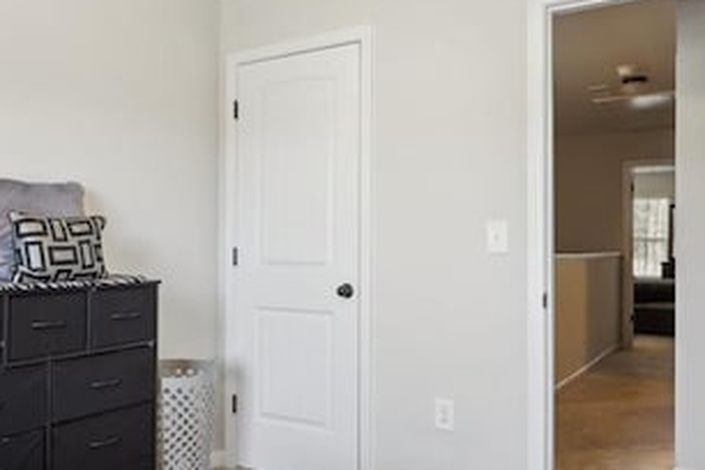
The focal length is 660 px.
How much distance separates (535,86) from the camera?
8.87 ft

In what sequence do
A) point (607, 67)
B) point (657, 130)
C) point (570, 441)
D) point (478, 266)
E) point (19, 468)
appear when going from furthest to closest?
point (657, 130)
point (607, 67)
point (570, 441)
point (478, 266)
point (19, 468)

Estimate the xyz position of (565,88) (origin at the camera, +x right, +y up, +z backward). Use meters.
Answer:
(1.97, 1.37, -6.38)

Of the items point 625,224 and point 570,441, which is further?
point 625,224

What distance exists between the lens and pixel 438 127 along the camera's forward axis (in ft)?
9.65

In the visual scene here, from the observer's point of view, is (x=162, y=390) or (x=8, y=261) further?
(x=162, y=390)

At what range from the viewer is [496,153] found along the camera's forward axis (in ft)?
9.19

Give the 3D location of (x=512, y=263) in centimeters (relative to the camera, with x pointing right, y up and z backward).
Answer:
(64, -12, -275)

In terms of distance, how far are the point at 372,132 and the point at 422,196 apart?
40 centimetres

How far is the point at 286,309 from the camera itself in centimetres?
334

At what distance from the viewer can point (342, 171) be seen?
3.20 metres

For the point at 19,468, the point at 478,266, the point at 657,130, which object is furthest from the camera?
the point at 657,130

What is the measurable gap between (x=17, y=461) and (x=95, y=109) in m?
1.50

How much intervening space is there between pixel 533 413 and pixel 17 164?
2244mm

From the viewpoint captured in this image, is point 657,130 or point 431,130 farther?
point 657,130

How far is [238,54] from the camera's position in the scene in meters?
3.47

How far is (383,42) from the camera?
3.07m

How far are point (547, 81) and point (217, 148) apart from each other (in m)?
1.71

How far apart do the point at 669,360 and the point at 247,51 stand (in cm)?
550

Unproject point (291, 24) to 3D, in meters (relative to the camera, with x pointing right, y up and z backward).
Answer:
(-0.32, 1.06, -3.32)

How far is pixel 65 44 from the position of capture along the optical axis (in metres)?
2.69

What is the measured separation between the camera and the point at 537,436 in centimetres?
267

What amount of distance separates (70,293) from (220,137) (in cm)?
153
